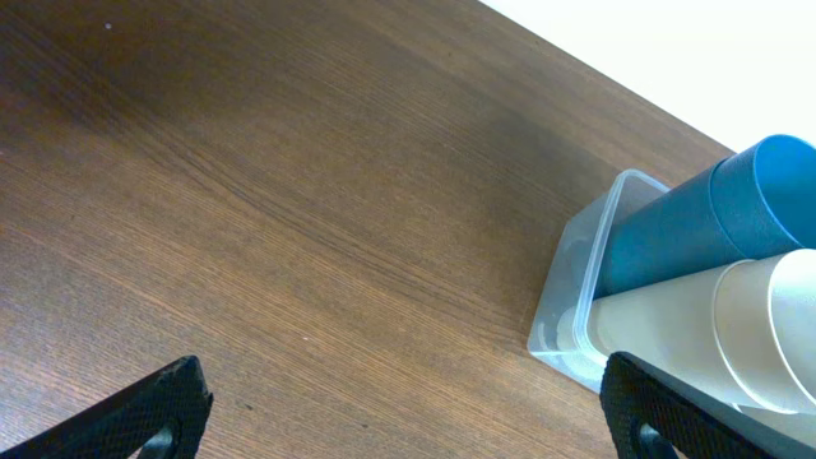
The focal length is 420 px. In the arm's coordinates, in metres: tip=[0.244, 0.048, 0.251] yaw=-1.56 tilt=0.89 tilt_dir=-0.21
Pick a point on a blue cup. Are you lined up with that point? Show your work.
Blue cup: pixel (735, 216)
Going straight down, the gripper lands at: (319, 397)
Offset right in the picture ≈ 0.241 m
Offset up in the picture ≈ 0.109 m
Picture right, in the arm's axes = (cos(yaw), sin(yaw)) = (cos(-1.56), sin(-1.56)) = (0.011, -1.000)
Picture up, in the arm's axes = (-sin(yaw), cos(yaw)) = (1.000, 0.011)
Move = offset right · picture right + offset up · picture up = 0.241 · (0.011, -1.000) + 0.109 · (1.000, 0.011) = (0.112, -0.240) m
New position = tip + move = (0.244, 0.048) + (0.112, -0.240) = (0.356, -0.192) m
Length of the move = √(0.112² + (-0.240)²) = 0.265 m
Lined up (within 0.02 m)? 0.265 ≥ 0.02, so no
